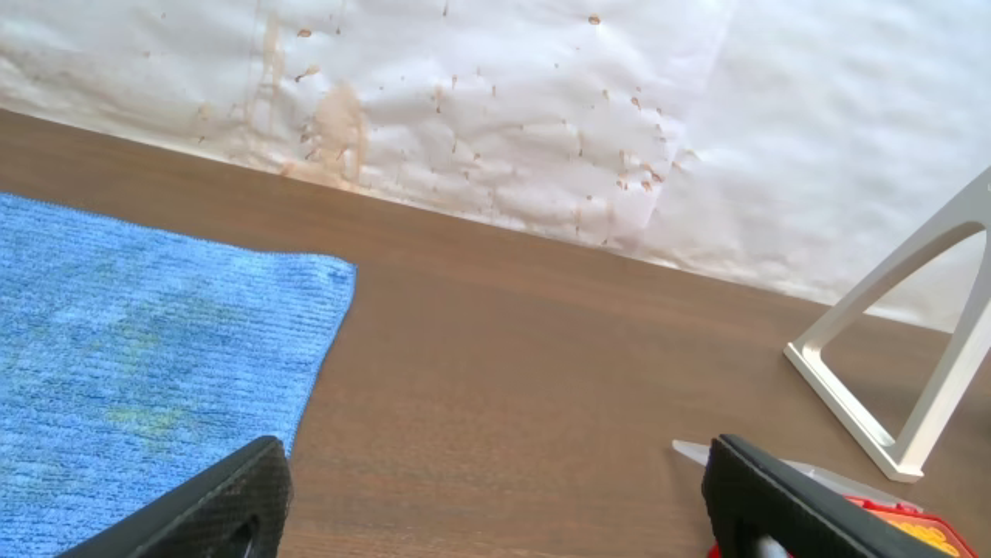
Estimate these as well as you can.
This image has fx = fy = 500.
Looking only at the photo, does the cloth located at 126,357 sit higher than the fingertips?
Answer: Yes.
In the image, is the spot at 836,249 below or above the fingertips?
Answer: In the image, the spot at 836,249 is above the fingertips.
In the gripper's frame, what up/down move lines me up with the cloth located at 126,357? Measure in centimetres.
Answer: It's 10.0cm down in the gripper's frame.
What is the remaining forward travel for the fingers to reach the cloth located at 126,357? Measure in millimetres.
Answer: Around 162mm forward.
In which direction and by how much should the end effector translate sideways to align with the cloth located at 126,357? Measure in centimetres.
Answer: Roughly 22.6cm to the left.
